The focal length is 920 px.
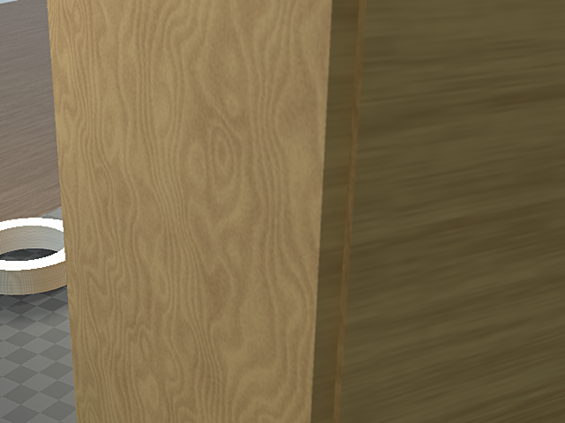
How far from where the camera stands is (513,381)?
1.042 feet

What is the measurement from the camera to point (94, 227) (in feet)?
1.520

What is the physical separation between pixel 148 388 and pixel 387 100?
0.230 metres

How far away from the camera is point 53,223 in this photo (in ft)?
2.879

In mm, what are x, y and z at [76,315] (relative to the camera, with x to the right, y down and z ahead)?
(-118, 60, 529)

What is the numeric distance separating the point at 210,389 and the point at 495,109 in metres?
0.159

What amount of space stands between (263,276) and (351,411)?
51 millimetres

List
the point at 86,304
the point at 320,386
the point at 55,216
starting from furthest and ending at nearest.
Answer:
the point at 55,216 → the point at 86,304 → the point at 320,386

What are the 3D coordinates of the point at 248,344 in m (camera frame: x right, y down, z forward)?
(-0.012, 0.045, 0.315)

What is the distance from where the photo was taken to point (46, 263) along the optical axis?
0.800m

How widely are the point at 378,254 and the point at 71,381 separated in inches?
18.36

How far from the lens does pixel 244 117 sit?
289mm

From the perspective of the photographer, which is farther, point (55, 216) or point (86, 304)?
point (55, 216)

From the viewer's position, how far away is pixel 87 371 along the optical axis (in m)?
0.527

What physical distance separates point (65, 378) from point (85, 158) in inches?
10.91

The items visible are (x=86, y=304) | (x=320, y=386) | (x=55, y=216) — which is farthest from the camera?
(x=55, y=216)

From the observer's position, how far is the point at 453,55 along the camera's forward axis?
25.2 centimetres

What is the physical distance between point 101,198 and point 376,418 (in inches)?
8.06

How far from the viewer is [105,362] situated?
489 mm

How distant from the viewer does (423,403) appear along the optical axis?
0.981 ft

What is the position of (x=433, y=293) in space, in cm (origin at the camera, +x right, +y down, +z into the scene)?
(4.6, 2.5, 28.3)
